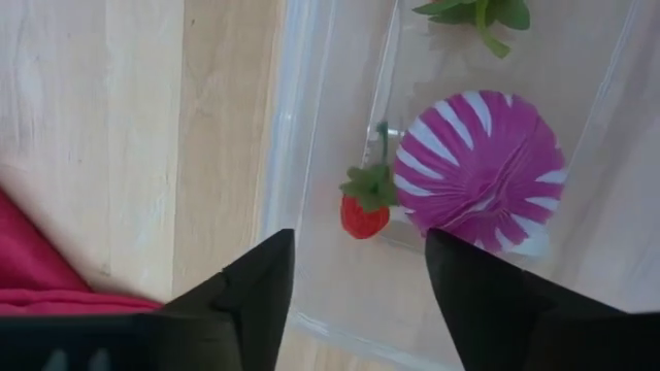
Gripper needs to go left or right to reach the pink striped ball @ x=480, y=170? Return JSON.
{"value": "right"}
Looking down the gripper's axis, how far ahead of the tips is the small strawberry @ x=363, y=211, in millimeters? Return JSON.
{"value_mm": 38}
